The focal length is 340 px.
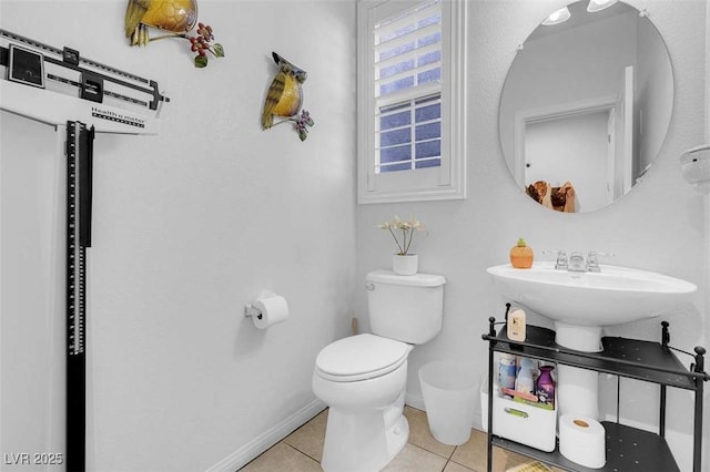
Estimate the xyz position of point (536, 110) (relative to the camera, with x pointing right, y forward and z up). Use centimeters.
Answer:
(84, 157, 59)

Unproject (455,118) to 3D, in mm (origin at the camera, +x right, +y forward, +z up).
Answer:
(519, 1751, 611)

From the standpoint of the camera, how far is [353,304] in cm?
215

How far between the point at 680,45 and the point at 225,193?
1859mm

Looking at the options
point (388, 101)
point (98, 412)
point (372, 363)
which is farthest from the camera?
point (388, 101)

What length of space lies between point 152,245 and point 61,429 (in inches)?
22.8

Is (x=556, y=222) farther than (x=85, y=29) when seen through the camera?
Yes

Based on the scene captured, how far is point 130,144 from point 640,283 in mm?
1803

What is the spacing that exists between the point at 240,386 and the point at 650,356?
158cm

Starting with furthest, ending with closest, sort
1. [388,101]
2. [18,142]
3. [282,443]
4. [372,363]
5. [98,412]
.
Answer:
[388,101]
[282,443]
[372,363]
[98,412]
[18,142]

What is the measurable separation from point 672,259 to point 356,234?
1482mm

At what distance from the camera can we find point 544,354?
48.4 inches

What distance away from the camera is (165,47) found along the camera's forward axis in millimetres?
1185

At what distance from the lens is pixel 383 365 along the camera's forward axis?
1362 mm

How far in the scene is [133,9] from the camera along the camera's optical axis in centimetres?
108

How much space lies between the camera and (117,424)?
109 centimetres

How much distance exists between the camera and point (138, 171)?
3.67 feet

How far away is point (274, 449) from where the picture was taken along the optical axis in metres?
1.60

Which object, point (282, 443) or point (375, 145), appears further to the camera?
point (375, 145)

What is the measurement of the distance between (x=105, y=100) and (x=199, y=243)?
544mm

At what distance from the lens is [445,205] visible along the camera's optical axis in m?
1.82

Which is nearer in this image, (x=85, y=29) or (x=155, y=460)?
(x=85, y=29)

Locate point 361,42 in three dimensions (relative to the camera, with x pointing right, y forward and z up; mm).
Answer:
(37, 2074, 1187)
